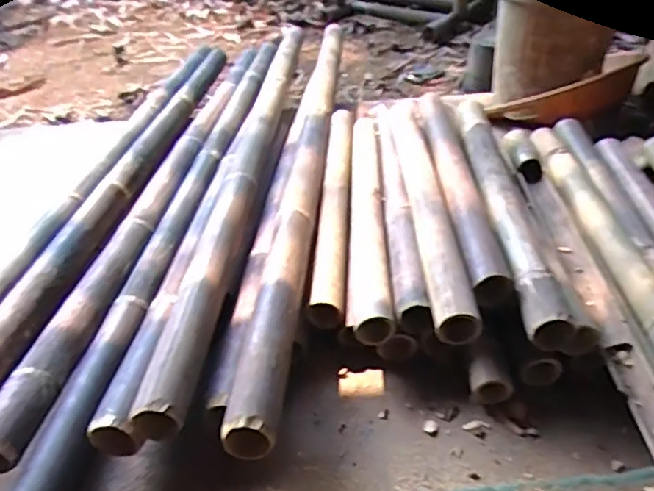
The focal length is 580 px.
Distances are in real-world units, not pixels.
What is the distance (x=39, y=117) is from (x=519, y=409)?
181.0cm

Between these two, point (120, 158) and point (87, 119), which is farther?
point (87, 119)

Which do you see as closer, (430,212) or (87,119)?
(430,212)

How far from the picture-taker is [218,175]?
46.31 inches

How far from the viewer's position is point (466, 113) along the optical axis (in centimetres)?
116.0

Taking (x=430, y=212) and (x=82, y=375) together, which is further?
(x=430, y=212)

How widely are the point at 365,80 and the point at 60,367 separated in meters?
1.74

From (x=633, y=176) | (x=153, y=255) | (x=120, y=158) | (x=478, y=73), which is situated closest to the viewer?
(x=153, y=255)

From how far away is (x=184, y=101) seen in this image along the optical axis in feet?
4.96

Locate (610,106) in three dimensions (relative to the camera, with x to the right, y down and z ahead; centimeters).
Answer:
(64.4, -31.6, 132.0)

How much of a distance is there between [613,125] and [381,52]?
132.9 centimetres

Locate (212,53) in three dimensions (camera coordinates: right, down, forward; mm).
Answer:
(-352, -592, 1790)

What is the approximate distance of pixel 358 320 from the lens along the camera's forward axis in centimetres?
78.3

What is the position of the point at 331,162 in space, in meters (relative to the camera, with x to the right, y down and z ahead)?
(0.008, -0.163, 1.144)

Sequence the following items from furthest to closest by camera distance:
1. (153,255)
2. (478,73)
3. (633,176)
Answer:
(478,73) > (633,176) > (153,255)

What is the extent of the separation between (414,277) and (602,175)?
1.634 ft

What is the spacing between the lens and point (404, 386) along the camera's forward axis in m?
0.79

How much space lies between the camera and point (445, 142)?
108.4cm

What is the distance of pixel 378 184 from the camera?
3.457ft

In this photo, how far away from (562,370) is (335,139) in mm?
663

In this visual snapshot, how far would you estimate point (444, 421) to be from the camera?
747 mm

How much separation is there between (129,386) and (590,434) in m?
0.57

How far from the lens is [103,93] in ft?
7.09
